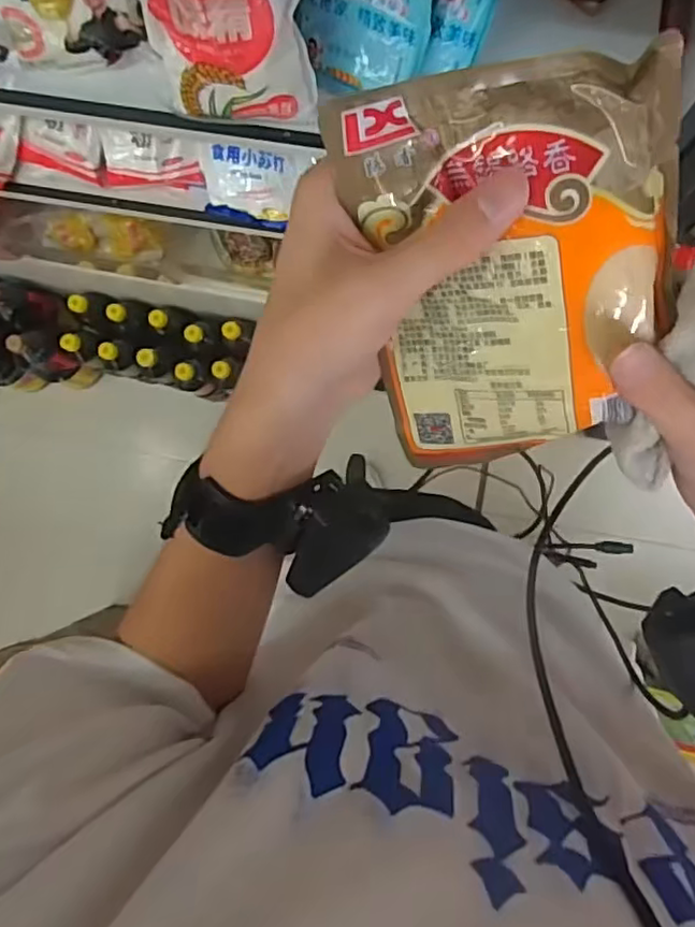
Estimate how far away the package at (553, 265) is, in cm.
26.4
